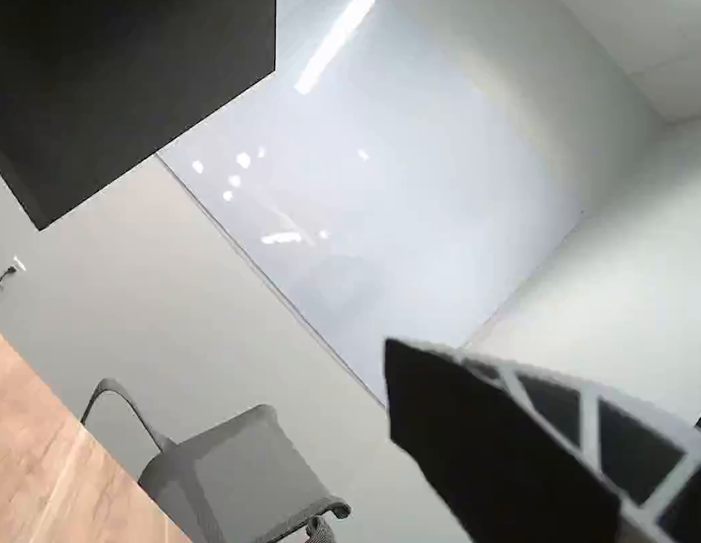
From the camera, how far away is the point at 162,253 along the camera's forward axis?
256.7cm

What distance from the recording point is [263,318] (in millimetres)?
2682

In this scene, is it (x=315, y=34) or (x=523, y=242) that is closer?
(x=315, y=34)

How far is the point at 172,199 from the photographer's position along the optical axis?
2.57 m

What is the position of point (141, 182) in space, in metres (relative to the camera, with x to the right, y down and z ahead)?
(-0.810, -0.343, 2.540)

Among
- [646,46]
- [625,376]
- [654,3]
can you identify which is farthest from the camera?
[646,46]

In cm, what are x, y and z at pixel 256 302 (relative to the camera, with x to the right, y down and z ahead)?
(-35.3, 13.4, 267.2)

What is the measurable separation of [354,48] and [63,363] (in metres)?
1.77

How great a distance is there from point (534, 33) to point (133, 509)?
2.77 m

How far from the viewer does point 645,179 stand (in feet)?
9.45

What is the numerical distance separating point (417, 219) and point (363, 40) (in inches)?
30.98

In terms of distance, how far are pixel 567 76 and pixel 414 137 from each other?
30.39 inches

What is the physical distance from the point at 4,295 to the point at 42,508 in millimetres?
2133

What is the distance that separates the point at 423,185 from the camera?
2831 millimetres

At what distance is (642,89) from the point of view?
120.31 inches

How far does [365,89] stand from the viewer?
2762 millimetres

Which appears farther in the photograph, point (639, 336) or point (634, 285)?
point (634, 285)

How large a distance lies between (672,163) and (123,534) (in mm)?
2714

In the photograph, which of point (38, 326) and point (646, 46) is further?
point (646, 46)

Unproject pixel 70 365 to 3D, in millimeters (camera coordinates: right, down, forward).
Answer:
(-1066, 398, 2477)

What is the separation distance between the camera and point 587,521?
0.08m

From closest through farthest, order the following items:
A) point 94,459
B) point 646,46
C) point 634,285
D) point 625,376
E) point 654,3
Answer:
1. point 94,459
2. point 625,376
3. point 634,285
4. point 654,3
5. point 646,46

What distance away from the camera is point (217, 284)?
2630 millimetres
